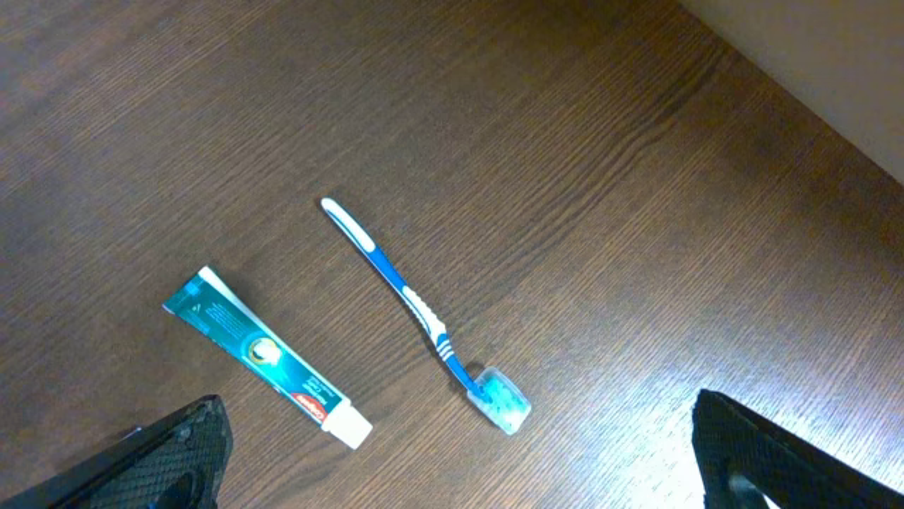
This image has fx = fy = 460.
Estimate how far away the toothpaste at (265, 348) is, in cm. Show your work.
Actual size ≈ 14.4 cm
Edge pixels: (184, 286), (370, 428)
Size in pixels = √((370 − 184)² + (428 − 286)²) = 234 px
Distance from the camera = focal length × actual size / size in pixels = 460 × 14.4 / 234 = 28.3 cm
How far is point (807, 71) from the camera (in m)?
0.341
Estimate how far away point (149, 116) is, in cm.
31.9
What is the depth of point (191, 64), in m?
0.331
